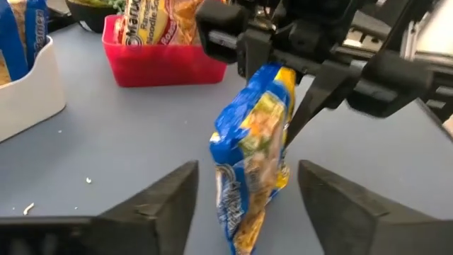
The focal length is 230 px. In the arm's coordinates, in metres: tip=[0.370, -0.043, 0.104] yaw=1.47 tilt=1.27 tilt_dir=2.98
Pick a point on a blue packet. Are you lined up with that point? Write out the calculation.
Blue packet: at (37, 14)
Spot straight below the gripper: (240, 197)
Error right in the image ~ -0.200 m
Error up in the image ~ 0.169 m
Image right, in the arm's axes = (cos(yaw), sin(yaw)) = (cos(1.47), sin(1.47)) = (0.101, 0.995)
Image up, in the arm's axes = (-sin(yaw), cos(yaw)) = (-0.995, 0.101)
Move = error right * image right + error up * image up = -0.200 * (0.101, 0.995) + 0.169 * (-0.995, 0.101) = (-0.188, -0.182) m
Target = tip + move = (0.370, -0.043) + (-0.188, -0.182) = (0.182, -0.225) m
Distance to move = sqrt((-0.188)**2 + (-0.182)**2) = 0.262 m
Lined up (within 0.02 m)? 0.262 >= 0.02, so no
